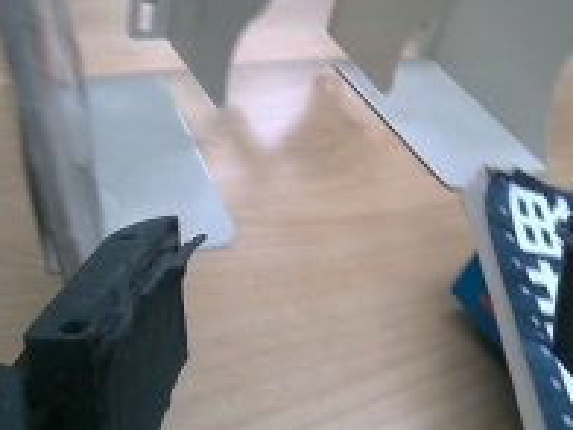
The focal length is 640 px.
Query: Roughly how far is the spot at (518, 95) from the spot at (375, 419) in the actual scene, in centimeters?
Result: 25.5 centimeters
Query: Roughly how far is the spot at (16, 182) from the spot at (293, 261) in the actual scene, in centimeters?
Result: 13.1 centimeters
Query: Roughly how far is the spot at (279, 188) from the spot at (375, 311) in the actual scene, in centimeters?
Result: 8.5 centimeters
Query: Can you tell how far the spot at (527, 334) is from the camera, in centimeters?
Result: 21.5 centimeters
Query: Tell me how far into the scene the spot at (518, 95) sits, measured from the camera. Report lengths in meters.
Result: 0.407 meters
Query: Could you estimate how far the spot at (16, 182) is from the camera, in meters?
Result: 0.291 meters
